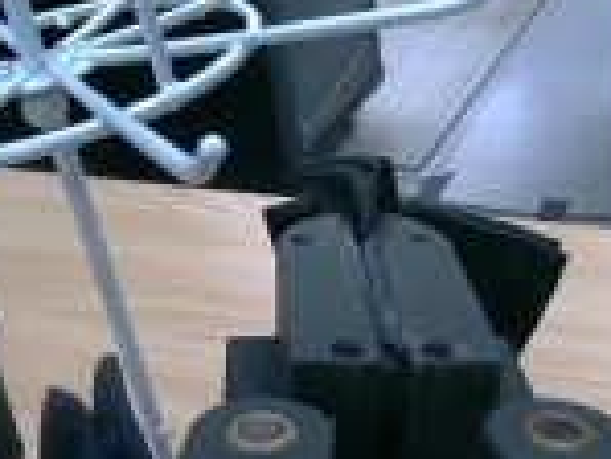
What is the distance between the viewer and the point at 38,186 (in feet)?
2.001

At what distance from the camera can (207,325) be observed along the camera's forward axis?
1.470ft

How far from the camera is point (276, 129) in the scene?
162.0cm

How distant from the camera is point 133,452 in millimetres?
172

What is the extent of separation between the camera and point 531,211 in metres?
1.676

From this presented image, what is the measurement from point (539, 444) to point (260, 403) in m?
0.023

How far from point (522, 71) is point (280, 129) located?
84.9 cm

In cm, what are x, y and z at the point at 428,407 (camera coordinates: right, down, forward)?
(1.1, 1.6, 7.9)

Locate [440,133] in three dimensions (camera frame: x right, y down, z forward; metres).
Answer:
(0.300, -0.214, 2.001)

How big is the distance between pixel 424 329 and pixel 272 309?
370 millimetres

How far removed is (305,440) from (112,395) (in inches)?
4.67

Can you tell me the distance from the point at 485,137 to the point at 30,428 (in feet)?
5.449

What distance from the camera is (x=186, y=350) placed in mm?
433

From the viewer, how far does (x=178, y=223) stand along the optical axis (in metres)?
0.539

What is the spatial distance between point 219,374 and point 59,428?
0.230 m

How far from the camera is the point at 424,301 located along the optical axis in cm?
9.1

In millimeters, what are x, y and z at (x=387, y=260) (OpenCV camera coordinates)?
(10, 4, 105)

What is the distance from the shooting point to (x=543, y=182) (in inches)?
69.31
